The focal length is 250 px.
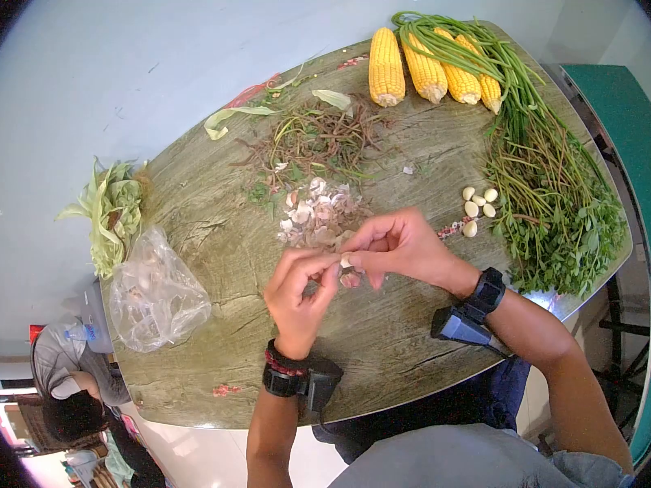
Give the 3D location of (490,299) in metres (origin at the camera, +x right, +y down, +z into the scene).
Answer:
(0.178, 0.062, 0.225)

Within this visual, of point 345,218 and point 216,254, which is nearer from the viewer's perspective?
point 345,218

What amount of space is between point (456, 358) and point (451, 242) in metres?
0.155

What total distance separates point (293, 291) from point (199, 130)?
420 millimetres

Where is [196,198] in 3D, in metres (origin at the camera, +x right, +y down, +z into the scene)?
(-0.238, -0.082, 0.413)

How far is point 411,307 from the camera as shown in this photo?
0.978ft

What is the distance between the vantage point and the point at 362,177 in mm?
333

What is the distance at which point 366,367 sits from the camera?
0.303m

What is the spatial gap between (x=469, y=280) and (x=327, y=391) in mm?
224

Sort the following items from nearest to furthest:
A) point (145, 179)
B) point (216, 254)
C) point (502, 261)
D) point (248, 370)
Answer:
point (502, 261)
point (248, 370)
point (216, 254)
point (145, 179)

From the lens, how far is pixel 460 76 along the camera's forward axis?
264mm

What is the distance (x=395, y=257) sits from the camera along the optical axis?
24.5 cm

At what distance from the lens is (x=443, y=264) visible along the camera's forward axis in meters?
0.239

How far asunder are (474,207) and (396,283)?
0.476ft

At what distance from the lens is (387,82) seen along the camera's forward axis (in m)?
0.290

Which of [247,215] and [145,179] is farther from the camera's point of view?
[145,179]

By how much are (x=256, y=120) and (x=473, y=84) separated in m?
0.365

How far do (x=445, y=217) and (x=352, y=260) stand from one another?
0.476 ft

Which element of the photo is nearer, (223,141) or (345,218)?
(345,218)

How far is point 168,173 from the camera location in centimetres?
44.7

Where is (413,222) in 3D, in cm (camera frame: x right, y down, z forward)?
(9.1, -2.2, 24.8)

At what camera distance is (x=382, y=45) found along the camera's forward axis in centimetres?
30.1

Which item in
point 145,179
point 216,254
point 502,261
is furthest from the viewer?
point 145,179
